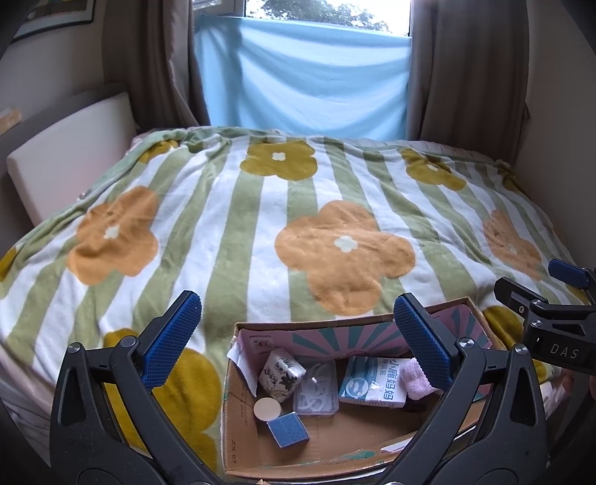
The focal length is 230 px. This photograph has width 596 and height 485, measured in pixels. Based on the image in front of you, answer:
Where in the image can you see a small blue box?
(288, 429)

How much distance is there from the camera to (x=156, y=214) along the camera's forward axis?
1.653ft

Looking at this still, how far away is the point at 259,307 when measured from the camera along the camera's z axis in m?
0.360

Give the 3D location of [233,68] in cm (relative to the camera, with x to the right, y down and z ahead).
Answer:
(-32.9, -81.7, 91.8)

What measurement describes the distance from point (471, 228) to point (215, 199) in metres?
0.722

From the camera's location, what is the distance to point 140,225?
0.468 meters

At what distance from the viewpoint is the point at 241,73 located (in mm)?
947

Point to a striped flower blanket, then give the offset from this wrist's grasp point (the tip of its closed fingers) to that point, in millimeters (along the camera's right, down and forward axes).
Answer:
(298,209), offset (-1, -87, 437)

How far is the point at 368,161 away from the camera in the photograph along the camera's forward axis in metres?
0.784

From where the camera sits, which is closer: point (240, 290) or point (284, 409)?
point (284, 409)

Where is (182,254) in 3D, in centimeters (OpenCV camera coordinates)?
(-24.5, 5.0, 43.8)

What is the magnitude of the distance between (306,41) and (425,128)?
2.458ft

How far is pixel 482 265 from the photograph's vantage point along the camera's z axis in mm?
394

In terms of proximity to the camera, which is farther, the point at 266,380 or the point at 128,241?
the point at 128,241

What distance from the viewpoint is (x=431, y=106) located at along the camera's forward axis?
0.855 meters

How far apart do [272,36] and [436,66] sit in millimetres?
821

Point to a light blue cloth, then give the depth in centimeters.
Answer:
[305, 78], 100.6 centimeters

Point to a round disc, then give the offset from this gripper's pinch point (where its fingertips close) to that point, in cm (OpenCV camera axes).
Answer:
(267, 408), offset (-3.8, 18.3, 8.6)

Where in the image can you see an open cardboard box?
(238, 418)

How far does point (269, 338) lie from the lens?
251 mm

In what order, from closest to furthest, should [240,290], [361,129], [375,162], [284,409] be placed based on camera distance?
1. [284,409]
2. [240,290]
3. [375,162]
4. [361,129]

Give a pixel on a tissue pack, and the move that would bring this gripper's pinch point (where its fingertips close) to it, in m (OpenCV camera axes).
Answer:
(281, 373), offset (-0.020, 0.134, 0.103)

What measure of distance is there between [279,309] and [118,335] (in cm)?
30.2
